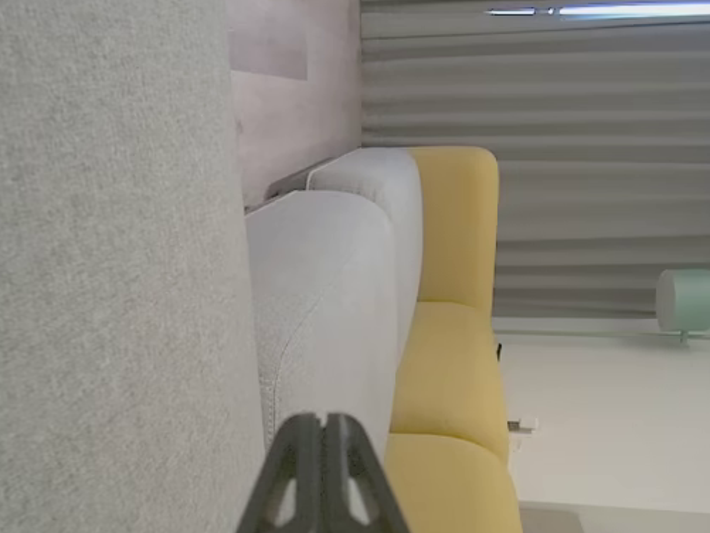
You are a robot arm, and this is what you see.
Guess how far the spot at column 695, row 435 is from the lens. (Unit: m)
2.365 metres.
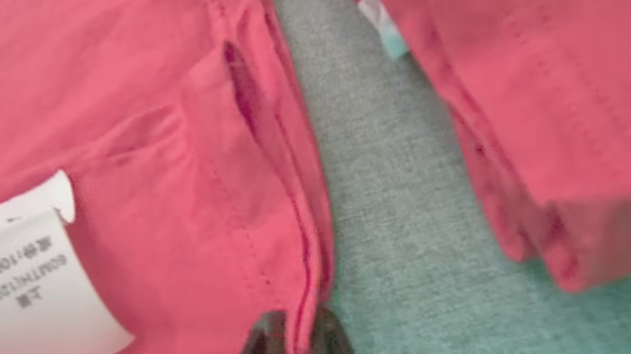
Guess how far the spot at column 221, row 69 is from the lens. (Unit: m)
0.131 metres.
